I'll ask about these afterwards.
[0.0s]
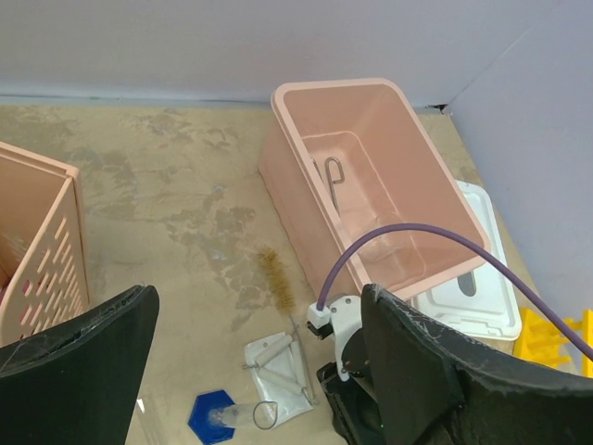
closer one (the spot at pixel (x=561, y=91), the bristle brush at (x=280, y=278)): bristle brush at (x=280, y=278)
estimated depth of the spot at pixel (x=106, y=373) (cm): 10.1
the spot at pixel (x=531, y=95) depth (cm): 73.6
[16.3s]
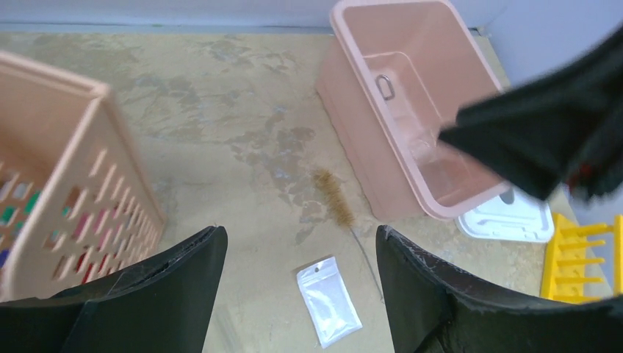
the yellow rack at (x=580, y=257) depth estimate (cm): 55.1
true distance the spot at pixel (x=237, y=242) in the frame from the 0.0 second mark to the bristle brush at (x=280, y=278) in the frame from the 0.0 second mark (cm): 7.5
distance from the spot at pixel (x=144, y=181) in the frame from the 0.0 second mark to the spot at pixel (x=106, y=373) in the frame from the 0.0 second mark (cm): 45.2
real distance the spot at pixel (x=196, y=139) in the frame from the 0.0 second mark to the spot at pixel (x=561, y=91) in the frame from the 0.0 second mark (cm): 61.4
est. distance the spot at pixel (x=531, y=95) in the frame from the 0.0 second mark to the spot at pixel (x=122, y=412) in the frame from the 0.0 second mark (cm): 83.4
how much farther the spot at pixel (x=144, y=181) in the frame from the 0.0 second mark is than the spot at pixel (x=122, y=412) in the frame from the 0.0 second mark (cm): 40.4
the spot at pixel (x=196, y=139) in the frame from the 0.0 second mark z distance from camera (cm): 57.8
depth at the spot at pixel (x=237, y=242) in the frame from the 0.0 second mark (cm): 53.3
